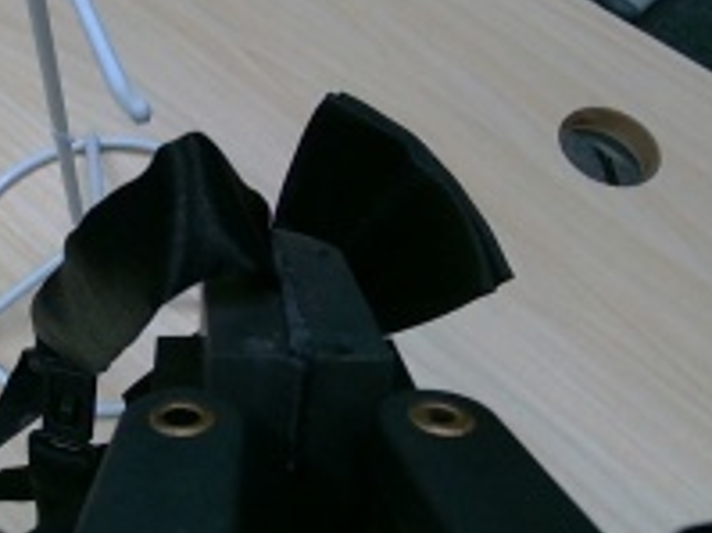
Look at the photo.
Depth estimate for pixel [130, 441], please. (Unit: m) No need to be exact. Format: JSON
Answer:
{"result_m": 0.07}
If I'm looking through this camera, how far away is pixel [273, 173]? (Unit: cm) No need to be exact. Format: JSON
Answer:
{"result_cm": 37}
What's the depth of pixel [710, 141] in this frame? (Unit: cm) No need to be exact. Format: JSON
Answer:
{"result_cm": 43}
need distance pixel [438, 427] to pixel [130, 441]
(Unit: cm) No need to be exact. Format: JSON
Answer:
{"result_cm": 3}
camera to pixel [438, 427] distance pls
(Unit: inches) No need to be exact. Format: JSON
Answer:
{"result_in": 3}
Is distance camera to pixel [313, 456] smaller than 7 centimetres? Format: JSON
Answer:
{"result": false}
